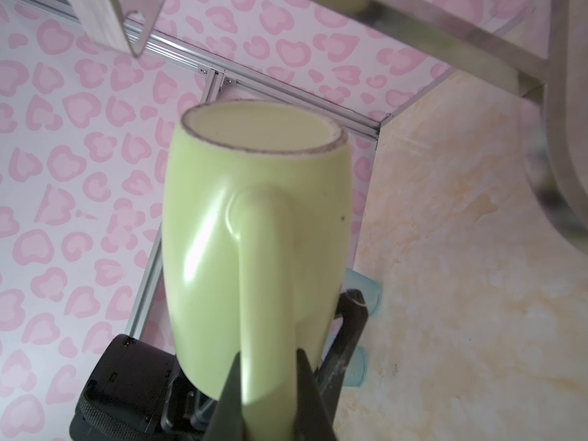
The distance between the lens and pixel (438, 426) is 0.31 metres.
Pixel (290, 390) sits 0.06 metres from the camera.
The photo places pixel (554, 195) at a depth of 0.14 metres.
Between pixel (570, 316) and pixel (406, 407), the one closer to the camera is pixel (570, 316).
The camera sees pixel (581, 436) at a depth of 0.21 metres.
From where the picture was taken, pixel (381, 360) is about 0.42 metres away.
